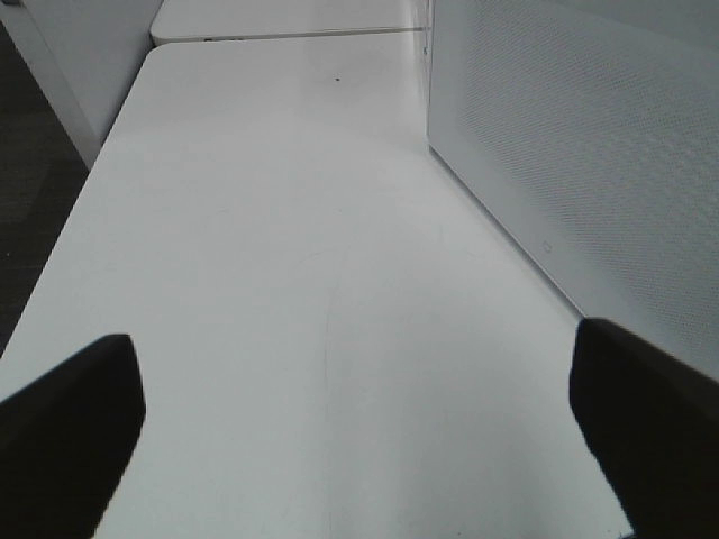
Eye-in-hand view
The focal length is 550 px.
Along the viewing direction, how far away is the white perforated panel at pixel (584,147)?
0.344 m
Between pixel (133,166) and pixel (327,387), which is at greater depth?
pixel (133,166)
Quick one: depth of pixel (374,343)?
0.411 m
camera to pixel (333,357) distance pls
0.405 m
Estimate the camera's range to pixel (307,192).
0.527 m
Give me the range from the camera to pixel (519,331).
0.410 m
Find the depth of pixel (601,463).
0.112 m
